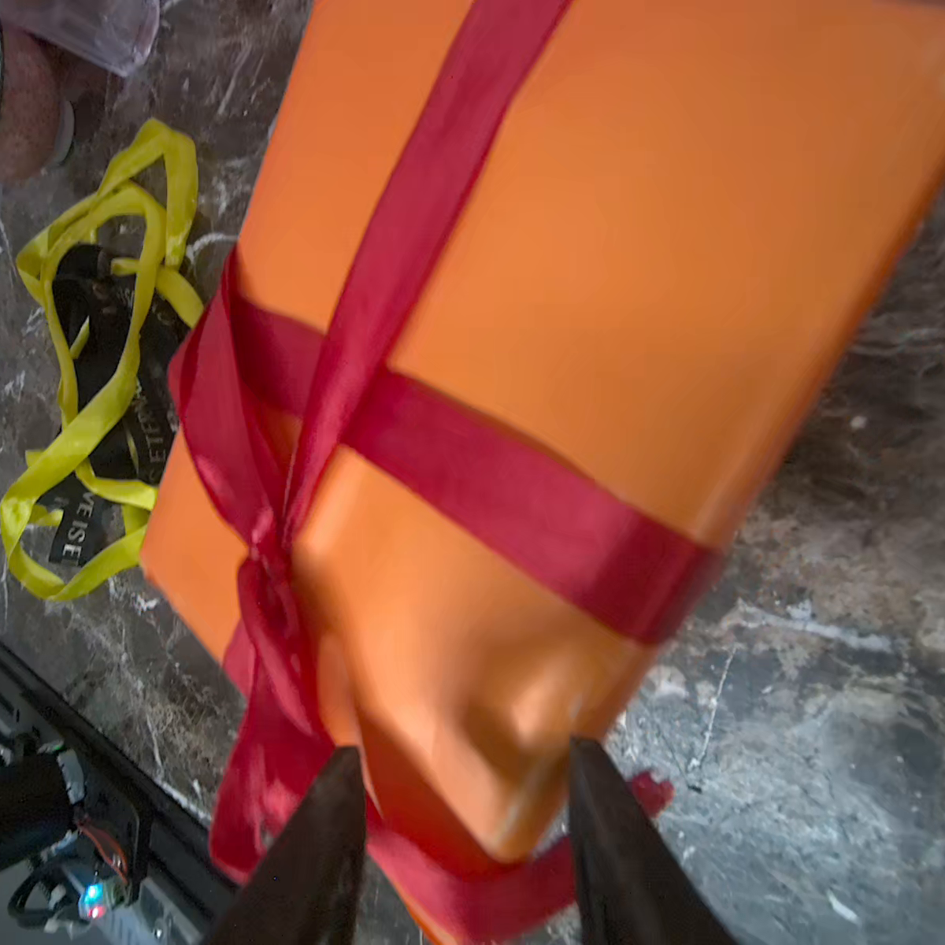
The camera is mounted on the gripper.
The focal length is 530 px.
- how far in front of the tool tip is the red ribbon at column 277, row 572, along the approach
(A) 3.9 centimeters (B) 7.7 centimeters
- (A) 3.9 centimeters
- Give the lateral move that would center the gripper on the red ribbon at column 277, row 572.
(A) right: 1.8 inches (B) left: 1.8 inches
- (B) left: 1.8 inches
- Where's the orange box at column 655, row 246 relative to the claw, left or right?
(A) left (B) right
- (B) right
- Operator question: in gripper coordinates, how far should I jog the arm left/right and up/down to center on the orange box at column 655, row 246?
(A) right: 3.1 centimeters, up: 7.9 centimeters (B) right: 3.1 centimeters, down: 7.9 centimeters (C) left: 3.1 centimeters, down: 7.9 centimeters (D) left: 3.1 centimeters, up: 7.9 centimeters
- (A) right: 3.1 centimeters, up: 7.9 centimeters
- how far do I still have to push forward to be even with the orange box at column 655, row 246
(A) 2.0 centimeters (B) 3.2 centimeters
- (B) 3.2 centimeters
